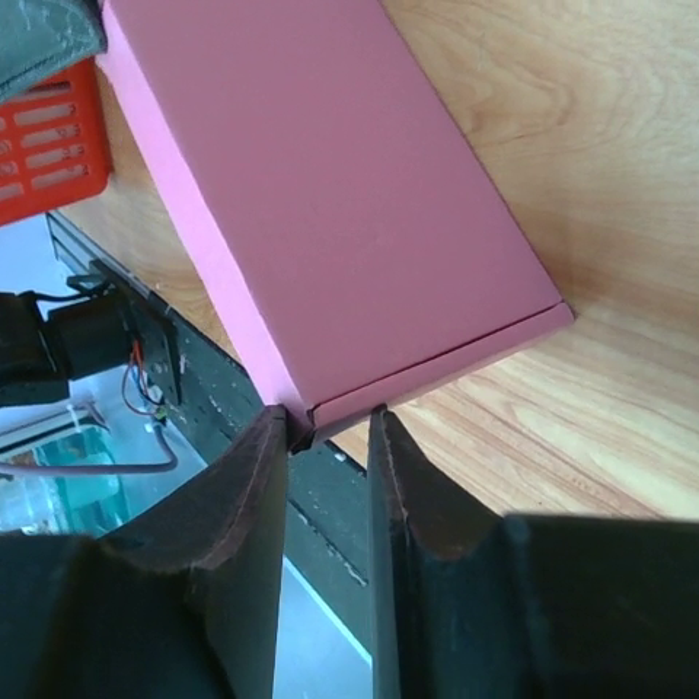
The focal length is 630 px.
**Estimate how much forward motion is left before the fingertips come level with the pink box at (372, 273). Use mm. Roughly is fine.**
25

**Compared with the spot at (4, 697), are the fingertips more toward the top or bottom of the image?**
top

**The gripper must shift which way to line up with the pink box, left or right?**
right

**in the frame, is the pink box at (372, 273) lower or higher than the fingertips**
higher

